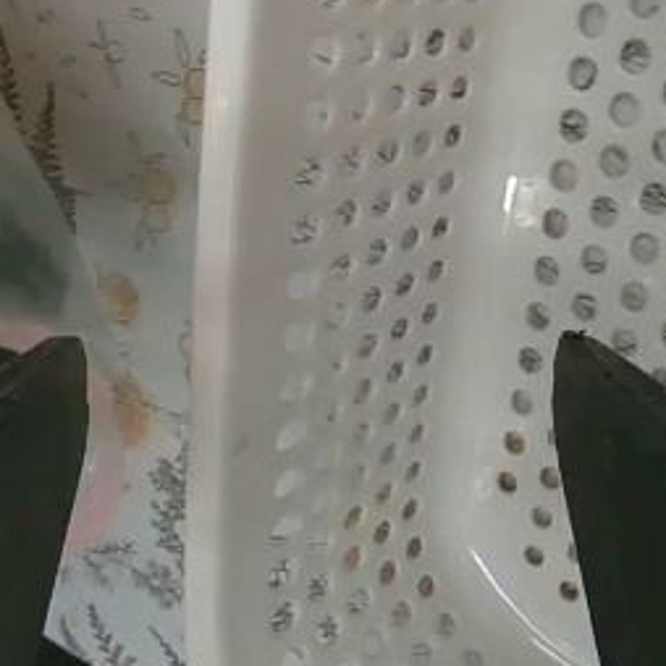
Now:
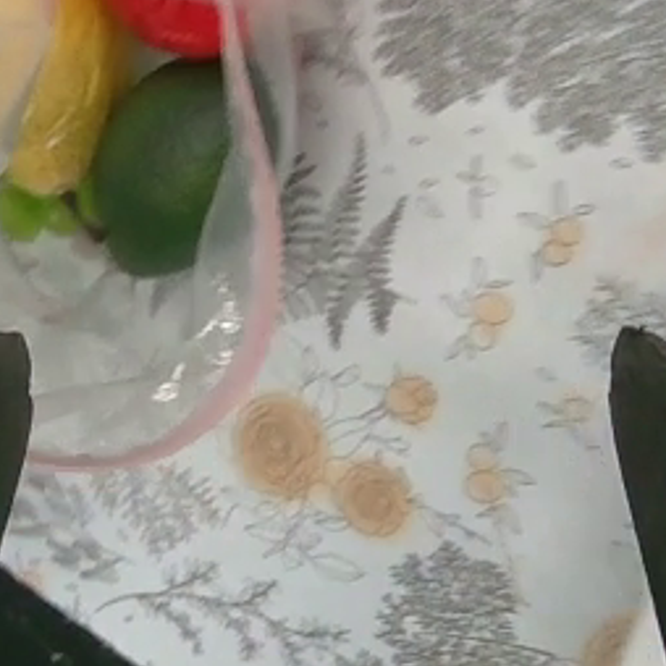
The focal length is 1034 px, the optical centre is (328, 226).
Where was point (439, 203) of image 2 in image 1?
[82, 80]
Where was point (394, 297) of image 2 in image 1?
[73, 194]
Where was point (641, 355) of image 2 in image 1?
on the gripper
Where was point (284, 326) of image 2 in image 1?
out of view
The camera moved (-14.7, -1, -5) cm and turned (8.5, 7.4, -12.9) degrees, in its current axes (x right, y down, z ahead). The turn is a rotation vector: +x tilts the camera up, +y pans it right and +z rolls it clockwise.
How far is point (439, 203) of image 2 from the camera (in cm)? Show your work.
Same point in image 1: (82, 80)
Lens distortion: small
Corrected for the turn = (82, 80) rotated by (-8.5, -7.4, 12.9) degrees = (-36, 163)
Parallax in x = -36 - 439 = -475 px
Pixels from centre = -36 - 328 = -364 px
Depth = (focal length * move right - pixels from centre * move ahead) / parallax = (1034 * (-14.7) - (-364) * (-5)) / (-475) = (-15199.8 - 1820) / (-475) = -17019.8 / (-475) = 35.8 cm
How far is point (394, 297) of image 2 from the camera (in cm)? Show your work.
Same point in image 1: (73, 194)
Lens distortion: small
Corrected for the turn = (73, 194) rotated by (-8.5, -7.4, 12.9) degrees = (-77, 274)
Parallax in x = -77 - 394 = -471 px
Pixels from centre = -77 - 328 = -405 px
Depth = (focal length * move right - pixels from centre * move ahead) / parallax = (1034 * (-14.7) - (-405) * (-5)) / (-471) = (-15199.8 - 2025) / (-471) = -17224.8 / (-471) = 36.6 cm
